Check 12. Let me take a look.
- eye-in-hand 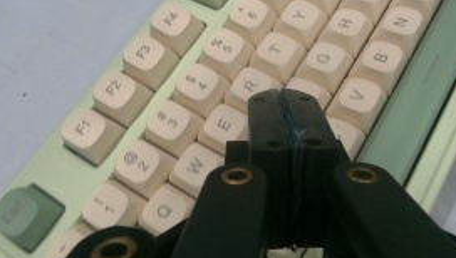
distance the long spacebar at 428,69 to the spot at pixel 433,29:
2.0 centimetres.
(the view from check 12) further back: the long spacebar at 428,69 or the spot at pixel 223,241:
The long spacebar at 428,69.
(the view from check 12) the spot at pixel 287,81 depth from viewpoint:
14.4 centimetres.
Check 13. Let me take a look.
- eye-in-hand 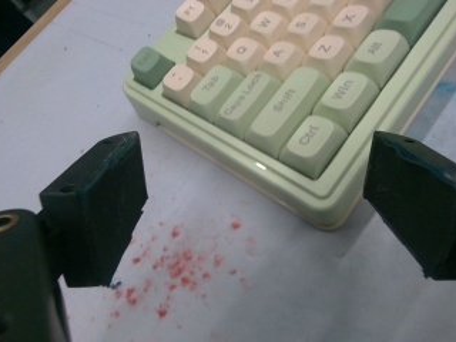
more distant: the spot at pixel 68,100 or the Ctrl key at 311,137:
The spot at pixel 68,100.
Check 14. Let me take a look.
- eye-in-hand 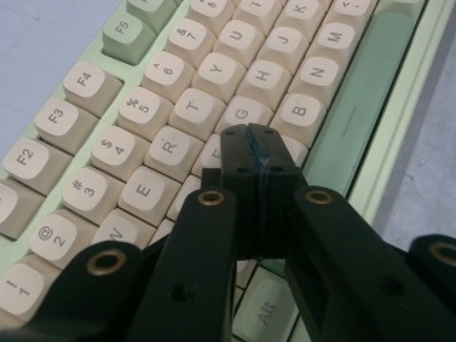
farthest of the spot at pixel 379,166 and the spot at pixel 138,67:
The spot at pixel 138,67.
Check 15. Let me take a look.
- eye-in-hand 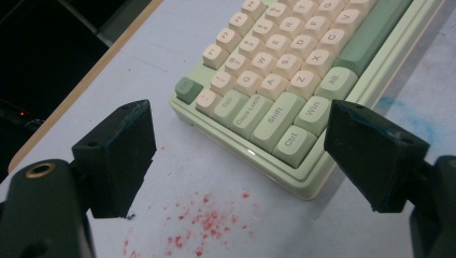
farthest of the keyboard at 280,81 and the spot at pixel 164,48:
The spot at pixel 164,48.
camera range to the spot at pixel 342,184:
13.9 centimetres.
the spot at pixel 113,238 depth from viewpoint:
19.9 centimetres.
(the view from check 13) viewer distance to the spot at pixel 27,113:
27.3 centimetres.
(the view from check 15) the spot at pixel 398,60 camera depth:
14.7 centimetres.
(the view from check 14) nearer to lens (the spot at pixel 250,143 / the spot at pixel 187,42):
The spot at pixel 250,143.
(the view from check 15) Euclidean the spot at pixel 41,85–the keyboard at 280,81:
172.7 centimetres.
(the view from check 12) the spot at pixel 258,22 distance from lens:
15.1 centimetres.
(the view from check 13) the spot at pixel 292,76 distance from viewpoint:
13.2 centimetres.
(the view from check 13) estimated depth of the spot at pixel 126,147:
9.4 centimetres.
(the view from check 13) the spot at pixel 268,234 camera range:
13.5 centimetres.
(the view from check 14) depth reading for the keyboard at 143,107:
12.0 centimetres.
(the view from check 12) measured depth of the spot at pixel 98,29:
22.3 centimetres.
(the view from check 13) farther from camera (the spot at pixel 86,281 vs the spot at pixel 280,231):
The spot at pixel 280,231.
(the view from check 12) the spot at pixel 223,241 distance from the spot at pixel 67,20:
21.5 centimetres.
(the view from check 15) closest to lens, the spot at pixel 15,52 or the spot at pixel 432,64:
The spot at pixel 432,64.
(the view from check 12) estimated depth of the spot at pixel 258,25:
15.1 centimetres.
